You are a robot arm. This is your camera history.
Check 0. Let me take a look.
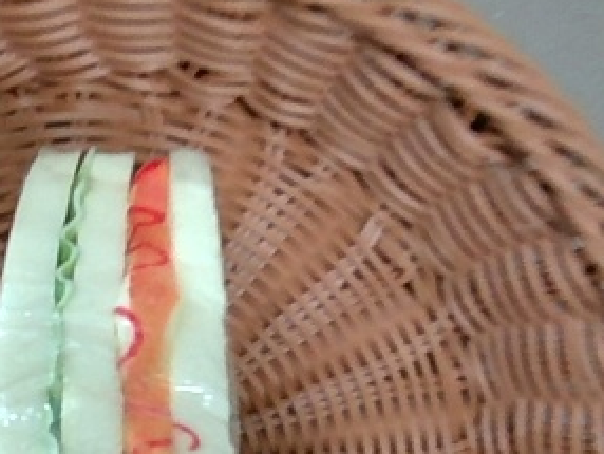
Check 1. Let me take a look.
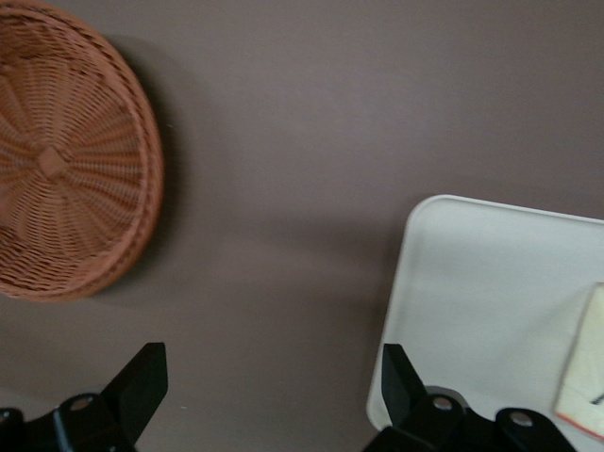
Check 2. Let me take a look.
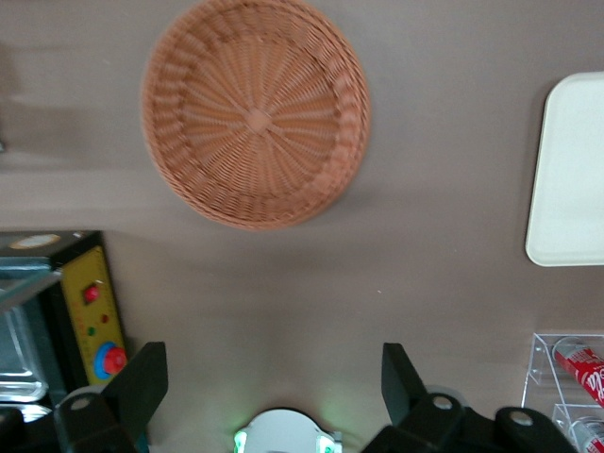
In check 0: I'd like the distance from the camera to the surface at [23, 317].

16.8 centimeters.

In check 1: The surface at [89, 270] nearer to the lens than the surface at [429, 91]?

No.

